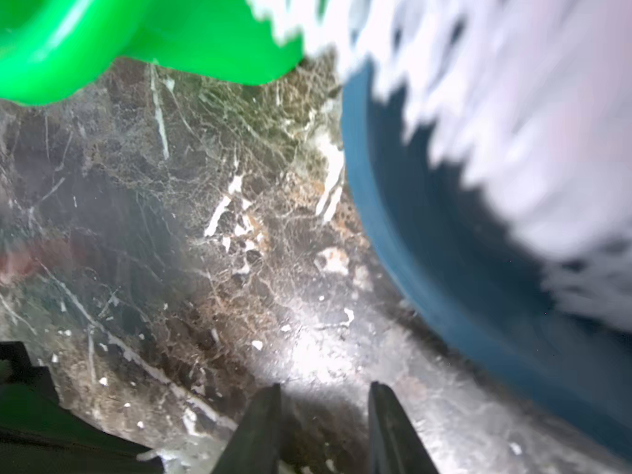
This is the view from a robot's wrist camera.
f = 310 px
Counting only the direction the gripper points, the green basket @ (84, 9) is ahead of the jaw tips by 0.3 inches.
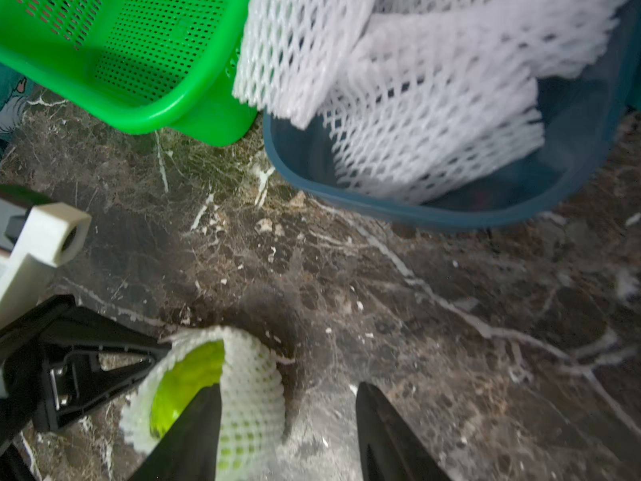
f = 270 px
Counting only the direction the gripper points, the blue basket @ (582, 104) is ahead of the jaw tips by 3.1 inches.
